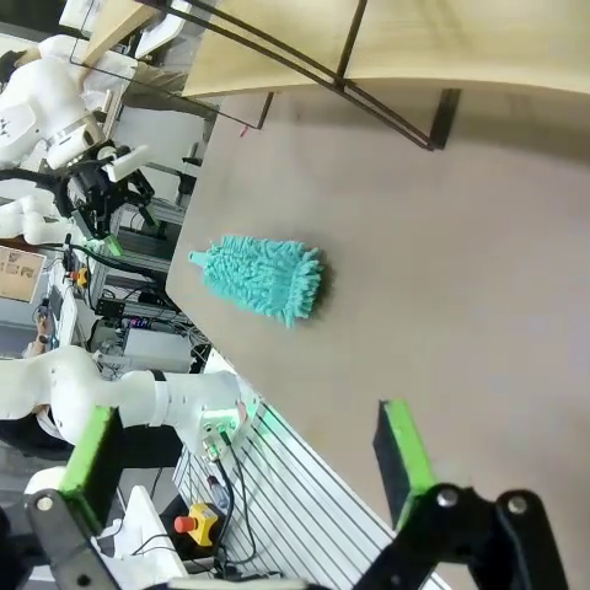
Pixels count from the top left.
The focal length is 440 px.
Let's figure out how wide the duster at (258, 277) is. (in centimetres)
Approx. 12 centimetres.
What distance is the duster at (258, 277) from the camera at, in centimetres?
Approx. 62 centimetres.
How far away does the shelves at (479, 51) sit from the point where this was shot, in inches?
Approx. 9 inches.
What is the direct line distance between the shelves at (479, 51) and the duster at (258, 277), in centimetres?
Approx. 43 centimetres.
